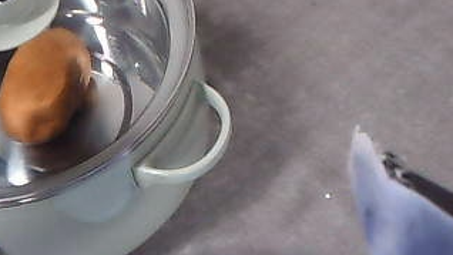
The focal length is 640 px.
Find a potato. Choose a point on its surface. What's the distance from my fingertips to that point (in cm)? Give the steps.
Where the fingertips would meet: at (133, 161), depth ≈ 13.4 cm
Potato: at (47, 74), depth ≈ 43.8 cm
Ahead = object depth - fingertip depth = 43.8 - 13.4 = 30.4 cm
Right of the fingertips ≈ -5.9 cm
Down from the fingertips ≈ -0.1 cm
Total distance = sqrt(ahead^2 + right^2 + down^2) = sqrt(30.4^2 + (-5.9)^2 + (-0.1)^2) = 31.0 cm
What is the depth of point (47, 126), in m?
0.439
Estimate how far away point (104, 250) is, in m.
0.414
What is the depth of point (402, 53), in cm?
53.1
